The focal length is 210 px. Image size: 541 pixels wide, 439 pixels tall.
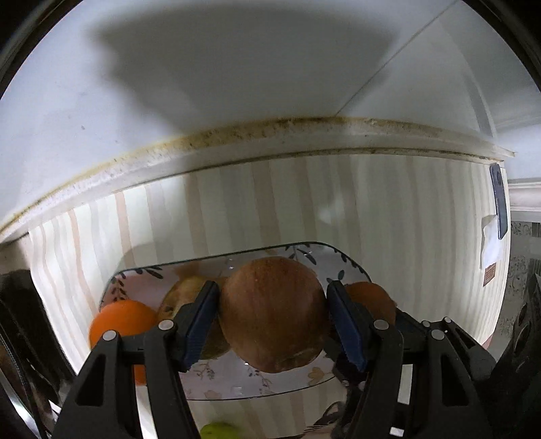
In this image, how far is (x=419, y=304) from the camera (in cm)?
22.6

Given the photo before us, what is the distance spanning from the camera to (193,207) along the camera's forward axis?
0.19 m

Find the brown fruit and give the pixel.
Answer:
(274, 312)

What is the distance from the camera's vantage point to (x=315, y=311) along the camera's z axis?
0.09 m

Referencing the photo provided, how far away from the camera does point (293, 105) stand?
122 millimetres

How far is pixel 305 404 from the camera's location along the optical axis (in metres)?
0.21

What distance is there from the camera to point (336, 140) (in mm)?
173

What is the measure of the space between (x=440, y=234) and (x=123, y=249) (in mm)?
397

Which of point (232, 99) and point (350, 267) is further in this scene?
point (350, 267)

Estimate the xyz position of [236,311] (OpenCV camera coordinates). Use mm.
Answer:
(-18, 40, 93)

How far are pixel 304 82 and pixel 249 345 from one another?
0.14 metres

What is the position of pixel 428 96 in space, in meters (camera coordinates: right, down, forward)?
(0.116, -0.099, 0.097)

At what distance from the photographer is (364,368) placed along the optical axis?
0.06 meters

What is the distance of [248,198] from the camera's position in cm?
19.1

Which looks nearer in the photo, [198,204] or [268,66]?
[268,66]

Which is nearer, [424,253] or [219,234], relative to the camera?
[219,234]

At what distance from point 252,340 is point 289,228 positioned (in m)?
0.13

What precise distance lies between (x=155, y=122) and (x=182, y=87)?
3.8 centimetres
